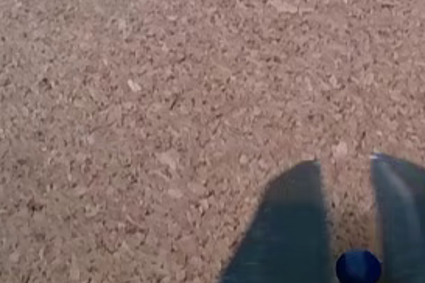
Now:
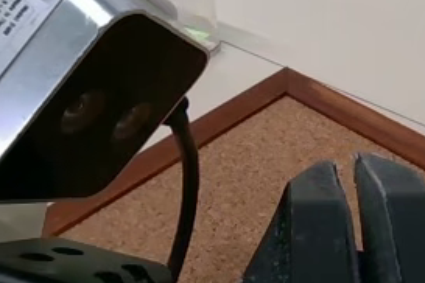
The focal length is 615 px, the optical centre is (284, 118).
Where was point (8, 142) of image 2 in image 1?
out of view
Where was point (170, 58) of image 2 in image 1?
moved
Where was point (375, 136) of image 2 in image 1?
out of view
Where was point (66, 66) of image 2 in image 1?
out of view
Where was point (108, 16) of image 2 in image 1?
out of view
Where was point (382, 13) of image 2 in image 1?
out of view
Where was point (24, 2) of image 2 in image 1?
out of view
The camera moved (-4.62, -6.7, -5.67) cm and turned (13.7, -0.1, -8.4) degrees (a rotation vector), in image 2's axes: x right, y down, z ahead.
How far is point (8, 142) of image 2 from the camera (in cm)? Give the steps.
Same point in image 1: out of view, so can't triangulate
Depth by eye ≈ 9.5 cm
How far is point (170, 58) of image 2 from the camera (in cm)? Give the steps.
Same point in image 1: it moved, so can't triangulate
Depth by eye ≈ 11.0 cm
